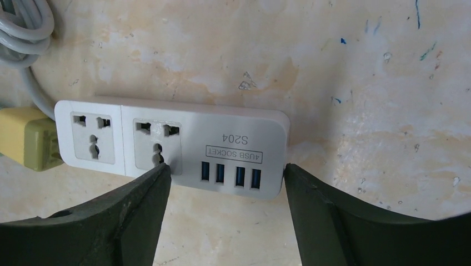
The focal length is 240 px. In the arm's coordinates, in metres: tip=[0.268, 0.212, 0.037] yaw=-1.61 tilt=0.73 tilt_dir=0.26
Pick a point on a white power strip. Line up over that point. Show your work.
White power strip: pixel (220, 143)
Going straight down, the gripper lands at: (229, 167)
Error right in the image: about -0.003 m
Error up in the image: about 0.017 m
Image right, in the arm's axes = (cos(yaw), sin(yaw)) = (cos(-1.61), sin(-1.61)) = (-0.039, -0.999)
Image up, in the arm's axes = (-sin(yaw), cos(yaw)) = (0.999, -0.039)
Move = error right * image right + error up * image up = -0.003 * (-0.039, -0.999) + 0.017 * (0.999, -0.039) = (0.017, 0.002) m
Goal = tip + move = (0.268, 0.212) + (0.017, 0.002) = (0.285, 0.214) m
Length of the move = sqrt(0.017^2 + 0.002^2) = 0.017 m
Lined up to begin with (within 0.02 m)? 0.017 < 0.02, so yes
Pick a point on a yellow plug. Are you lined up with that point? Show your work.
Yellow plug: pixel (28, 131)
Going straight down, the gripper lands at: (229, 167)
Error right in the image: about -0.156 m
Error up in the image: about 0.016 m
Image right, in the arm's axes = (cos(yaw), sin(yaw)) = (cos(-1.61), sin(-1.61)) = (-0.039, -0.999)
Image up, in the arm's axes = (-sin(yaw), cos(yaw)) = (0.999, -0.039)
Move = error right * image right + error up * image up = -0.156 * (-0.039, -0.999) + 0.016 * (0.999, -0.039) = (0.022, 0.155) m
Goal = tip + move = (0.268, 0.212) + (0.022, 0.155) = (0.290, 0.367) m
Length of the move = sqrt(0.022^2 + 0.155^2) = 0.157 m
Lined up (within 0.02 m)? 0.157 >= 0.02, so no
